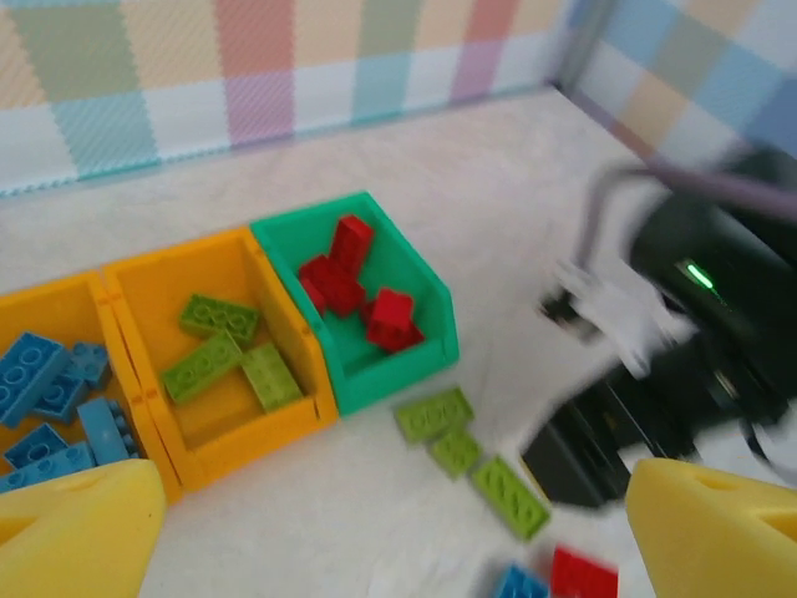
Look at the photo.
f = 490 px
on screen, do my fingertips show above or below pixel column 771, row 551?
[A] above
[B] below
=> A
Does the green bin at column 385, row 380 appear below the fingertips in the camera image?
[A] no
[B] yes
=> A
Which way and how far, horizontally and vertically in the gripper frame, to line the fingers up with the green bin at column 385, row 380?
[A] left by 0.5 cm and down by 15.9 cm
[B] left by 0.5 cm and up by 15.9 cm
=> A
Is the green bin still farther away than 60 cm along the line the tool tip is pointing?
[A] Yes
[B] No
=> B
